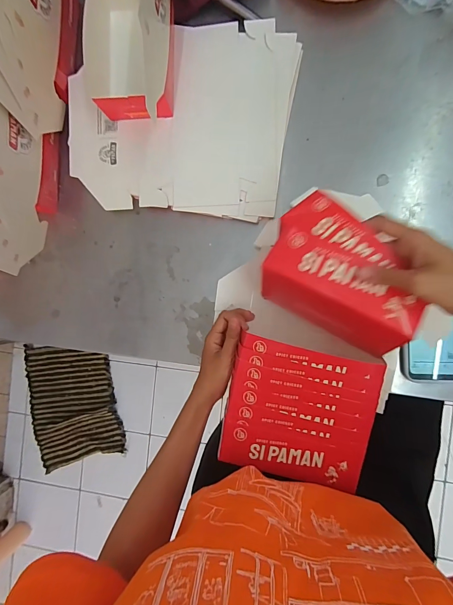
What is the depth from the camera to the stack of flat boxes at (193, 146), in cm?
52.0
